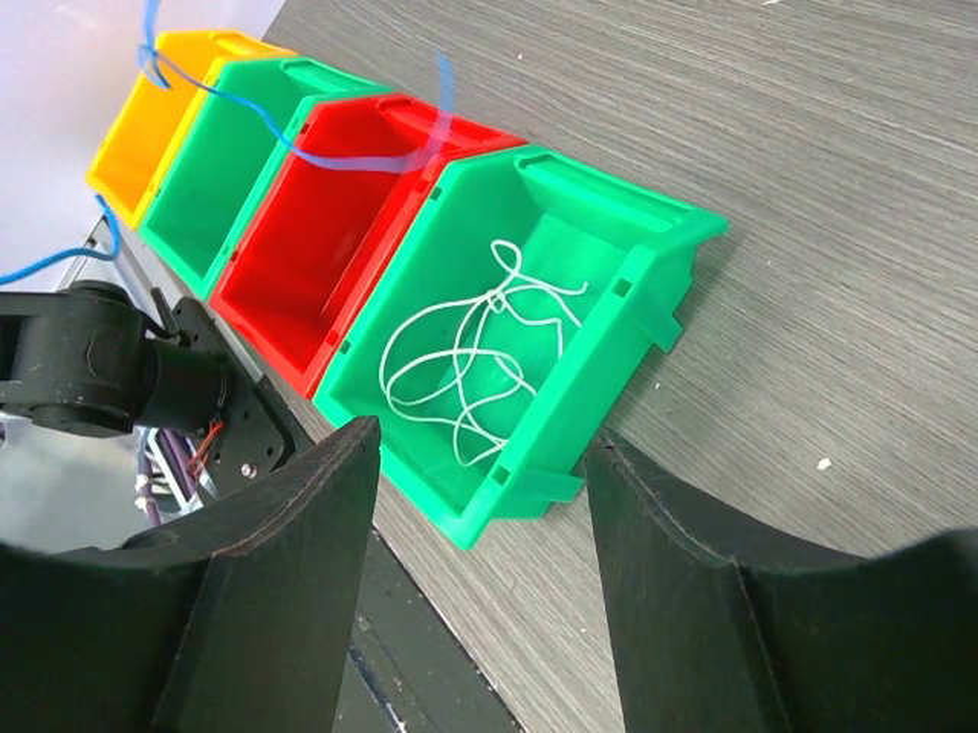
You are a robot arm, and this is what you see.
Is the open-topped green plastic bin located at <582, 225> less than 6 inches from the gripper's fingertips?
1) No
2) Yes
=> 1)
